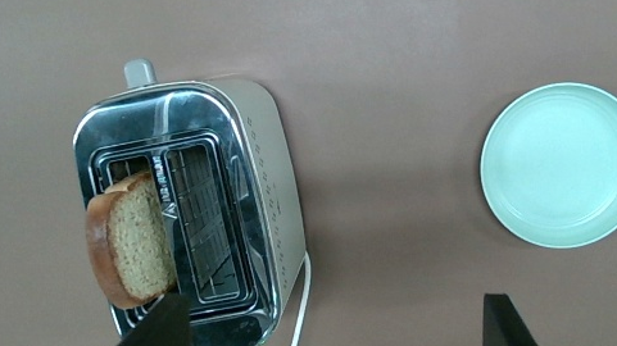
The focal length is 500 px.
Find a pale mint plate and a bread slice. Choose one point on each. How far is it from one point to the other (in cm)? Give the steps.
Pale mint plate: at (563, 163), depth ≈ 60.1 cm
Bread slice: at (127, 244), depth ≈ 40.6 cm
Gap in the image plane ≈ 43.7 cm
Depth gap = 60.1 − 40.6 = 19.5 cm
Distance = √(gap in the image plane² + depth gap²) = √(43.7² + 19.5²) = 47.9 cm
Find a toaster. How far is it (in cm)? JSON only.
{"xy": [207, 137], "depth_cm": 42.4}
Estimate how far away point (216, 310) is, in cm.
44.0
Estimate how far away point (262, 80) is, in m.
0.60
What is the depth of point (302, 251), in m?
0.57
